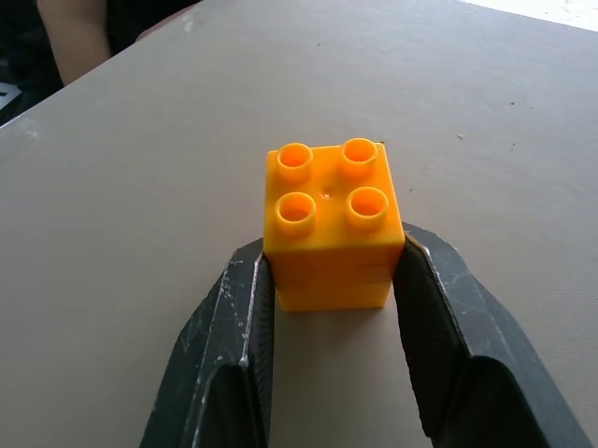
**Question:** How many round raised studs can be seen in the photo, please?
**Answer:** Four studs

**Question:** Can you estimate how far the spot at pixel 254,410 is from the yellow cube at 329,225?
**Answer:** approx. 1.6 inches

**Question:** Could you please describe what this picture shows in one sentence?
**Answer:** A dark two-fingered gripper is holding an orange toy building block over a plain grey surface, with part of a person's arm visible in the background.

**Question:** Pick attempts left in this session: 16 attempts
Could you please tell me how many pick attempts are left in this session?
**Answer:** There are 16 attempts left in this session.

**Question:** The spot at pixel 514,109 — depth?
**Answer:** approx. 6.3 inches

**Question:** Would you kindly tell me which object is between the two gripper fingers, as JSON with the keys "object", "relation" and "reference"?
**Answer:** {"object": "orange toy block", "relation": "between", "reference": "gripper fingers"}

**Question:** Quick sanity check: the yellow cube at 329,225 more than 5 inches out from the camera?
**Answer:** no

